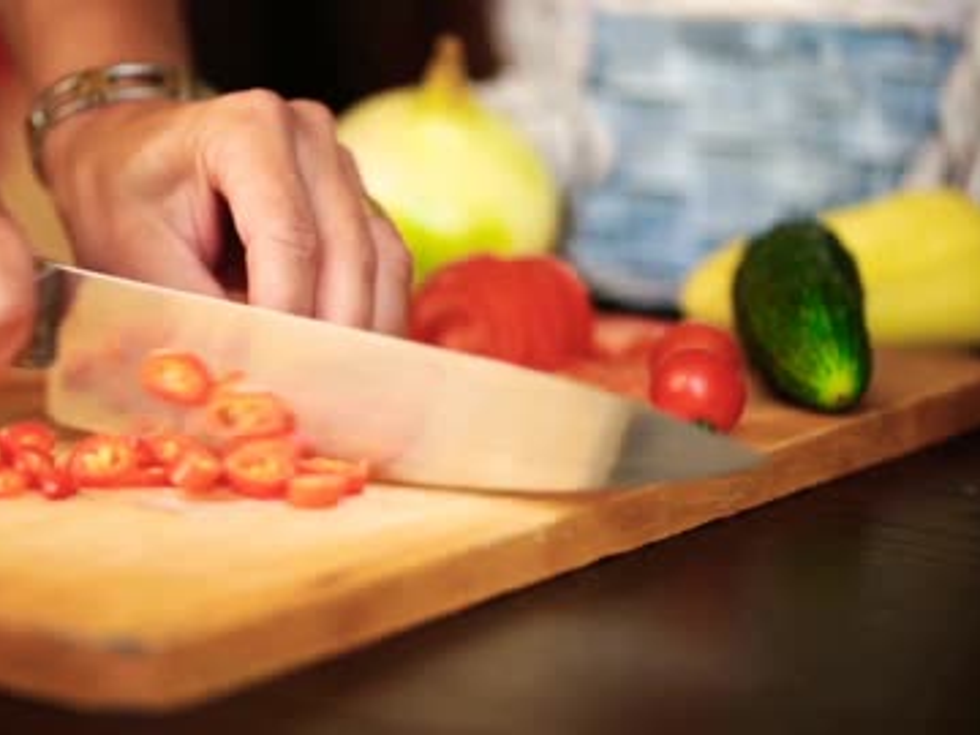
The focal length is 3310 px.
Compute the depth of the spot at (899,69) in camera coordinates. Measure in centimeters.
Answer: 126.1 cm
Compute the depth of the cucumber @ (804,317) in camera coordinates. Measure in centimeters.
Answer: 107.0 cm
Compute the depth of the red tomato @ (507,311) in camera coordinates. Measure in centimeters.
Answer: 111.1 cm
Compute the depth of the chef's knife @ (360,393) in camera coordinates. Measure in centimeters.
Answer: 94.2 cm
